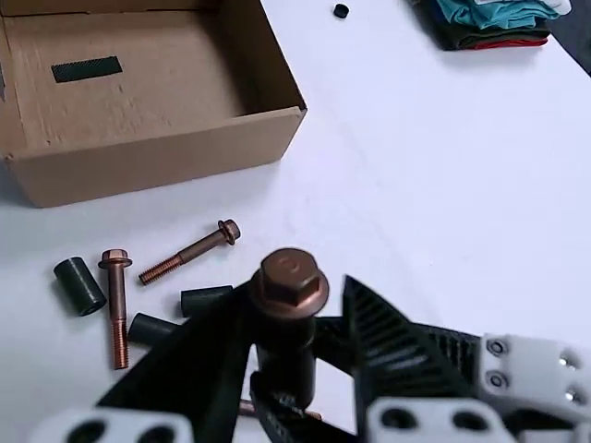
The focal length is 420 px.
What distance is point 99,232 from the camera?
291 mm

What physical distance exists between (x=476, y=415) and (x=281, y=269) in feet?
0.17

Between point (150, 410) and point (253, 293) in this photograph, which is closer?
point (150, 410)

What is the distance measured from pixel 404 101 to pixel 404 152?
2.59 inches

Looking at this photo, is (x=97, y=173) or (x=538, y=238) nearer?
(x=97, y=173)

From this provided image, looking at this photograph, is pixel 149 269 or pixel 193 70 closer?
pixel 149 269

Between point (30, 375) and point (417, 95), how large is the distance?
1.343 feet

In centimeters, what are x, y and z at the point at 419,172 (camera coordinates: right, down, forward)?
(11.7, -4.6, 39.3)

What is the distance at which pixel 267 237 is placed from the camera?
12.68 inches

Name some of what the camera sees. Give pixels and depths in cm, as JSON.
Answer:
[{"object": "bolt", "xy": [288, 281], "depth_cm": 10.3}]

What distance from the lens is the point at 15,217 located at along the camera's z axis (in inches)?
11.08

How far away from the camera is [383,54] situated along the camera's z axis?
0.45 m

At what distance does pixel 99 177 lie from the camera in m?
0.28

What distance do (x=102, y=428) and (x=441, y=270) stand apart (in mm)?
319

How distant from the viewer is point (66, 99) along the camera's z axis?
12.94 inches

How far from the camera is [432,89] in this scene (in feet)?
1.48

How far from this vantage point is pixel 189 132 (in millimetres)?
268

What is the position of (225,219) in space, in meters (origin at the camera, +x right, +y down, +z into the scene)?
(-0.054, -0.001, 0.320)
